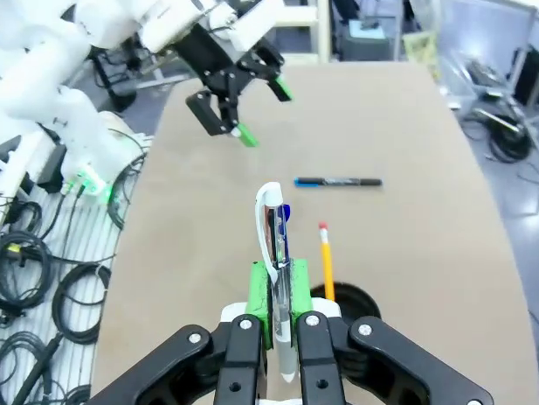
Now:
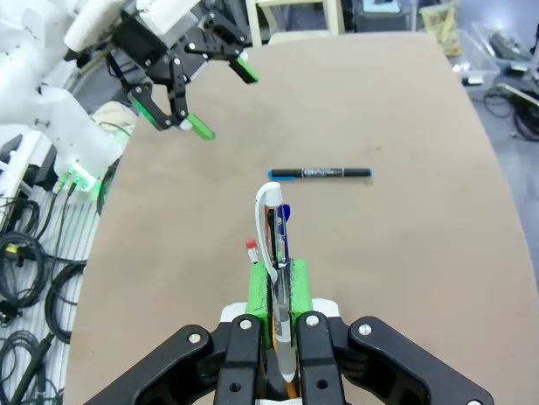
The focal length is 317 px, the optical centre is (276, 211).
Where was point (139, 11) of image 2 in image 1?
[218, 27]
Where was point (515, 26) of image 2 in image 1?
[492, 53]
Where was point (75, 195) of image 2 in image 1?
[82, 198]
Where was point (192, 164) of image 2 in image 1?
[220, 170]
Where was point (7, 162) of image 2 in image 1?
[6, 161]
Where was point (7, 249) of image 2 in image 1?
[9, 249]
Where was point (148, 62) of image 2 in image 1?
[207, 73]
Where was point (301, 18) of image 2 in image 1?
[286, 40]
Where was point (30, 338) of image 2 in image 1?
[33, 339]
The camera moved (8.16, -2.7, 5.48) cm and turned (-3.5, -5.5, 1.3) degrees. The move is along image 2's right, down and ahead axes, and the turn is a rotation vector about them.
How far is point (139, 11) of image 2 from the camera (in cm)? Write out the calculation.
Match in image 1: (218, 27)
Lens distortion: too large to triangulate
Depth ≈ 22.7 cm
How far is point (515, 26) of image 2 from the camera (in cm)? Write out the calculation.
Match in image 1: (492, 53)
Lens distortion: too large to triangulate
Depth ≈ 166.2 cm
